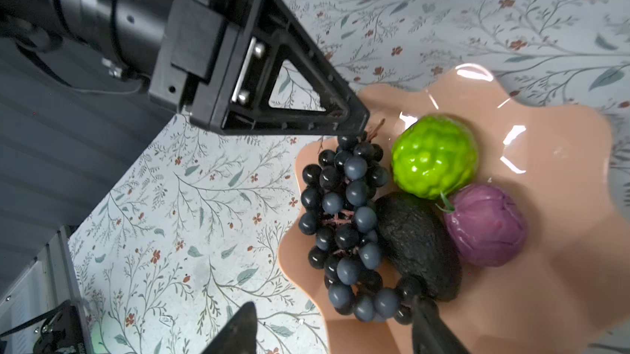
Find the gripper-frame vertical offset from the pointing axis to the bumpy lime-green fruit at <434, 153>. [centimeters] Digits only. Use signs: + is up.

1.4

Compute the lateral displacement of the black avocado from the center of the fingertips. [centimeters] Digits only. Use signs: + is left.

-6.5

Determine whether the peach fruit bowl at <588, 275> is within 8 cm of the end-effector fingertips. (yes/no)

no

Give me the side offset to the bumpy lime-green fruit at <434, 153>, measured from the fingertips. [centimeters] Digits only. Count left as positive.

-7.8

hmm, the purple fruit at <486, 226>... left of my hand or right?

right

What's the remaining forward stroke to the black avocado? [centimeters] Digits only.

8.2

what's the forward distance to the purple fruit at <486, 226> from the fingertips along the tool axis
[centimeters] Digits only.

7.8

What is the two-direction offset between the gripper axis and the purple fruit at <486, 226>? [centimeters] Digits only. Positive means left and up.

[-10.7, -2.2]

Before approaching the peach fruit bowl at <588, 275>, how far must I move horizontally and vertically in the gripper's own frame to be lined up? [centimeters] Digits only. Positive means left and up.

[-15.6, -3.4]

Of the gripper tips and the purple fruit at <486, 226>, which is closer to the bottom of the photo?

the gripper tips

